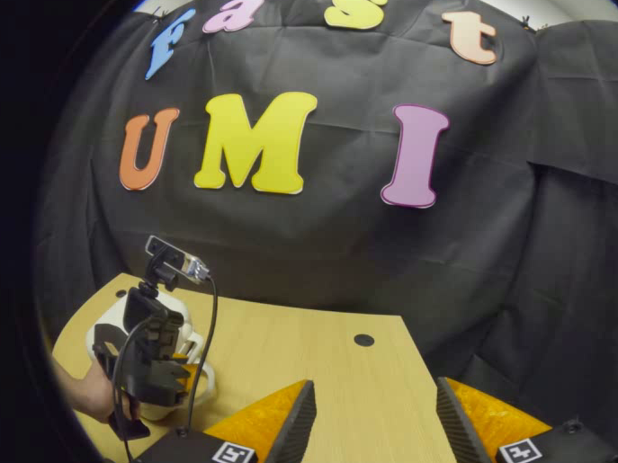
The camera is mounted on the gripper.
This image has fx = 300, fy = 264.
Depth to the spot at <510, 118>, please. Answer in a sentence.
Seen from the camera, the spot at <510, 118> lies at a depth of 77.5 centimetres.
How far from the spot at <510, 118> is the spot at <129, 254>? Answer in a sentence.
Measured point to point, the spot at <129, 254> and the spot at <510, 118> are 146.7 centimetres apart.
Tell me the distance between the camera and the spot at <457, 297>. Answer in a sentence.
From where the picture was taken, the spot at <457, 297> is about 88.5 centimetres away.
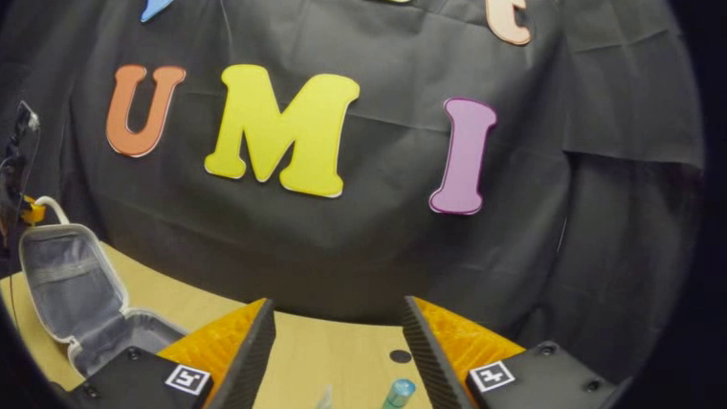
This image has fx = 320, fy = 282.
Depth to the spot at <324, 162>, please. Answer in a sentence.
Seen from the camera, the spot at <324, 162> lies at a depth of 75.6 centimetres.
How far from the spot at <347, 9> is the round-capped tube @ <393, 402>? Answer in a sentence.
Measured point to point, the round-capped tube @ <393, 402> and the spot at <347, 9> are 100.5 centimetres apart.
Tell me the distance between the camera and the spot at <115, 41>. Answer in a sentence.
From where the picture was taken, the spot at <115, 41> is about 69.2 centimetres away.
